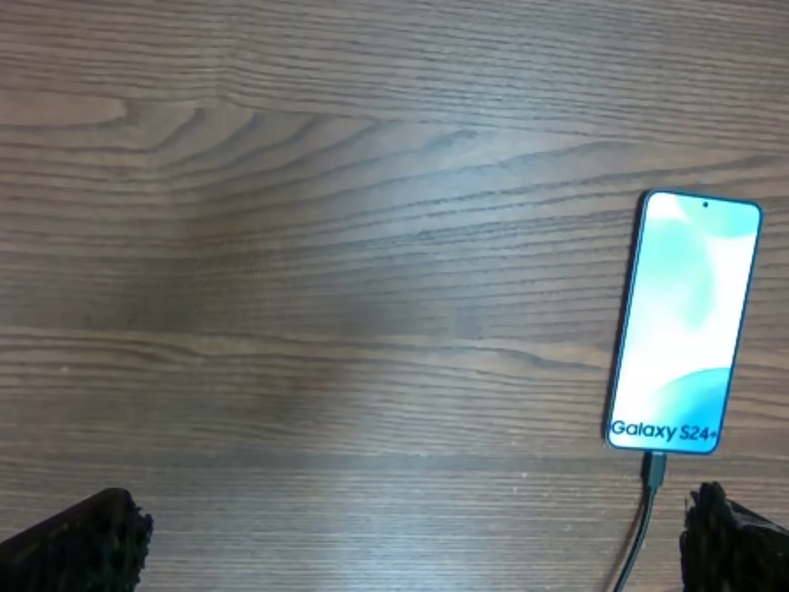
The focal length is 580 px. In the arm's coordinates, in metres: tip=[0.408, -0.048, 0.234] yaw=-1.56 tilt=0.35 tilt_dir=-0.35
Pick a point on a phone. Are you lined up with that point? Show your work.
Phone: pixel (685, 318)
Spot straight below the gripper: (365, 324)
Gap right in the picture: about 0.191 m
Gap up in the picture: about 0.004 m
Picture right, in the arm's axes = (cos(yaw), sin(yaw)) = (cos(-1.56), sin(-1.56)) = (0.011, -1.000)
Picture up, in the arm's axes = (-sin(yaw), cos(yaw)) = (1.000, 0.011)
Move = gap right * picture right + gap up * picture up = 0.191 * (0.011, -1.000) + 0.004 * (1.000, 0.011) = (0.006, -0.191) m
Goal = tip + move = (0.408, -0.048) + (0.006, -0.191) = (0.414, -0.239) m
Length of the move = sqrt(0.006^2 + (-0.191)^2) = 0.191 m
Lined up (within 0.02 m)? 0.191 >= 0.02, so no
